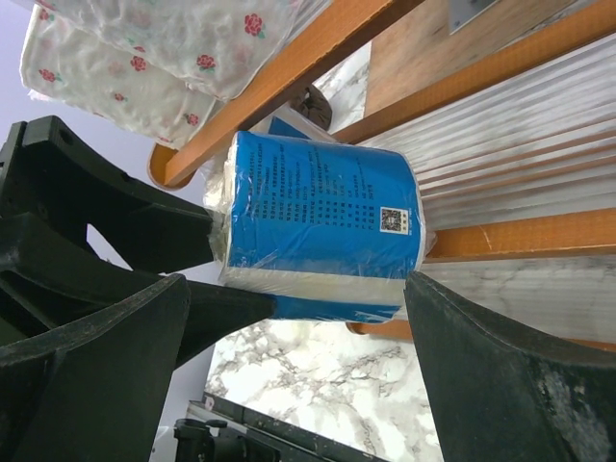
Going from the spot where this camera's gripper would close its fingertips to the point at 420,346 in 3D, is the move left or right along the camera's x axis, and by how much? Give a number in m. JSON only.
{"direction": "right", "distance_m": 0.043}

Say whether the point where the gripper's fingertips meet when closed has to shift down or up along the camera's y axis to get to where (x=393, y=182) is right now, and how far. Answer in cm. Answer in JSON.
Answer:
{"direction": "up", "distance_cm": 4.6}

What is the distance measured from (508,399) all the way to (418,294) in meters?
0.060

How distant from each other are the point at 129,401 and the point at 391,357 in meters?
0.379

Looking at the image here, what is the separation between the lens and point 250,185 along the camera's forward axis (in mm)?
175

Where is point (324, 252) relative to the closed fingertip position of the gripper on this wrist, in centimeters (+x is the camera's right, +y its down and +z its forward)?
(1.3, -1.0, 3.1)

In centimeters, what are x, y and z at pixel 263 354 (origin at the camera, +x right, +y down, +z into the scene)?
(-8.4, 21.6, 67.1)

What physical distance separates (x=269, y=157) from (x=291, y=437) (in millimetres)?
484

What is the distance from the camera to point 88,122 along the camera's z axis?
838mm

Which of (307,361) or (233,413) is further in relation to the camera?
(233,413)

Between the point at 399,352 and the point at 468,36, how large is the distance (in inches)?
16.42

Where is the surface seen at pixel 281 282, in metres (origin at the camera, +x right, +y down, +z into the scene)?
(-0.014, 0.024, 0.184)

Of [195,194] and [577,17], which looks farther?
[195,194]

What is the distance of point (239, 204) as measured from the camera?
0.564 ft

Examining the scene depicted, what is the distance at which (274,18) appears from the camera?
181mm

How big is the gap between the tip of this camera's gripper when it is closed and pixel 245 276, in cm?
3.8

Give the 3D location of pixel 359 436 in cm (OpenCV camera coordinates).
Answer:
(5.7, 23.7, 43.6)

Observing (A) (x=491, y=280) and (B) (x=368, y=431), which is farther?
(B) (x=368, y=431)

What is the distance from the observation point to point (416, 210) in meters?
0.196

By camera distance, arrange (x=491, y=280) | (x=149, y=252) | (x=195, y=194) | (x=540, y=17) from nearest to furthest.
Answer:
(x=149, y=252)
(x=491, y=280)
(x=540, y=17)
(x=195, y=194)

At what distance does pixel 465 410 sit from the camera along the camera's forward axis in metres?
0.091

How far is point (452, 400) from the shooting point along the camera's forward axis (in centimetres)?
9.8

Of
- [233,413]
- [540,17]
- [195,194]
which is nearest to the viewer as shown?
[540,17]

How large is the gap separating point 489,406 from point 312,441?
488 mm

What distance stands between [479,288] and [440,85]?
0.203m

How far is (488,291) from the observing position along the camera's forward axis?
368mm

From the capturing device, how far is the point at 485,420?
0.263ft
